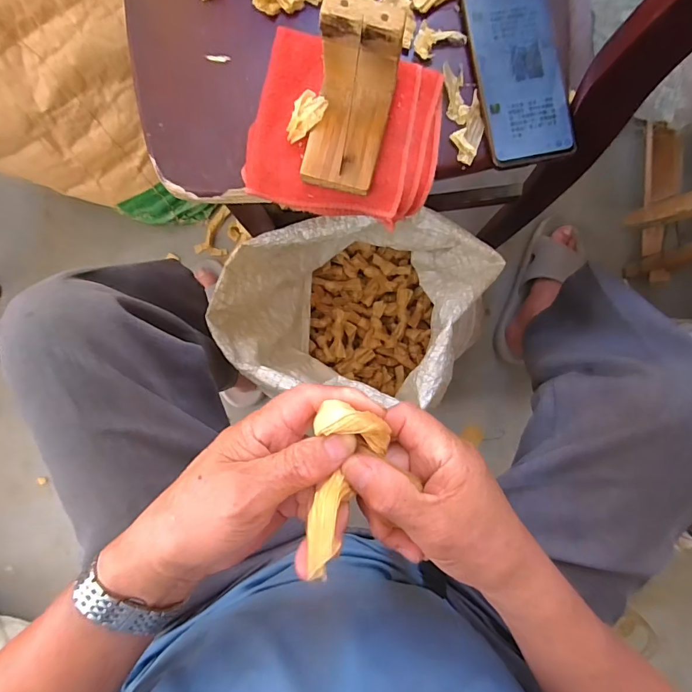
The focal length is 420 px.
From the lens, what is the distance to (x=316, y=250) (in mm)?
657

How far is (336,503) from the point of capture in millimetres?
201

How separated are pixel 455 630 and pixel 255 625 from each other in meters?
0.148

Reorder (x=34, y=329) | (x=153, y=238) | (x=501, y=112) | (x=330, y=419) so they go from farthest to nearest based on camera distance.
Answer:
(x=153, y=238) → (x=501, y=112) → (x=34, y=329) → (x=330, y=419)

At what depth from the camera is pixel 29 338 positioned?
0.337 m

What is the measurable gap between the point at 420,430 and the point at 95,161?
28.90 inches

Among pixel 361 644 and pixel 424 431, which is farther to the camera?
pixel 361 644

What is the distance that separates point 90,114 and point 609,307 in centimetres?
78.7

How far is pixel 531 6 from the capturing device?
0.379 metres

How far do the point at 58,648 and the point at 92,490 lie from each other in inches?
5.66

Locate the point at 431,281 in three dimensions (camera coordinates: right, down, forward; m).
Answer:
(0.114, -0.084, 0.554)

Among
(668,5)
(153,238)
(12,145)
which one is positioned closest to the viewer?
(668,5)

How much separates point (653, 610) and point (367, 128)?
1.011 metres

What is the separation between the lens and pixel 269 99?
1.243 ft

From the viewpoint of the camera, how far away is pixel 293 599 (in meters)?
0.312

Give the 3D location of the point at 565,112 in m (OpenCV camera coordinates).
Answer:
(0.197, -0.207, 0.374)

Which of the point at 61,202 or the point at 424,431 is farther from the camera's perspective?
the point at 61,202

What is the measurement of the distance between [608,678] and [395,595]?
14.8 cm

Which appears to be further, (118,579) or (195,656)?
(195,656)

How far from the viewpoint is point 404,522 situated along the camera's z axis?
21.7cm

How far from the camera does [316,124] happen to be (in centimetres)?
36.6

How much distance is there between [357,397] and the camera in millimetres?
234

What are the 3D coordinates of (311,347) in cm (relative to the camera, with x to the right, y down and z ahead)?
(-5.7, 0.3, 71.5)
